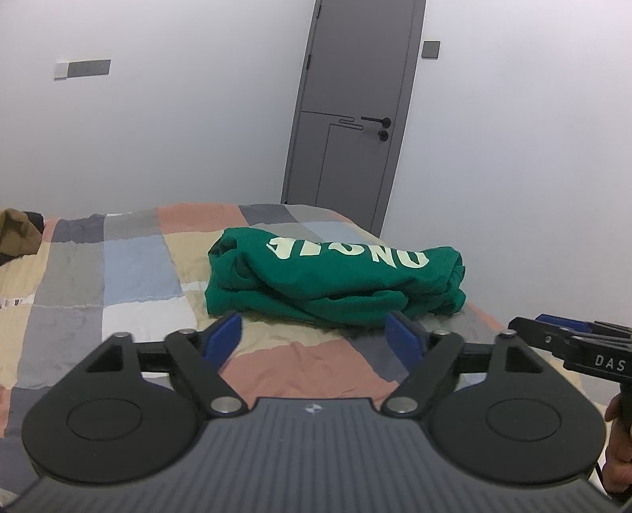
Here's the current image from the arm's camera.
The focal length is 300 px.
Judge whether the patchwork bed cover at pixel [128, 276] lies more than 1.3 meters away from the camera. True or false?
False.

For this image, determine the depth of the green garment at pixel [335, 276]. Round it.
The depth is 50 centimeters.

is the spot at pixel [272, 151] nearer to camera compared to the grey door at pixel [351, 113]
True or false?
False.

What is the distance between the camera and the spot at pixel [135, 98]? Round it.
The camera is 128 centimeters from the spot at pixel [135, 98].

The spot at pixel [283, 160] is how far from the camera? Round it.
I'd estimate 204 centimeters.

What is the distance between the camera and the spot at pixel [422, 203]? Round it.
The depth is 127 centimeters.

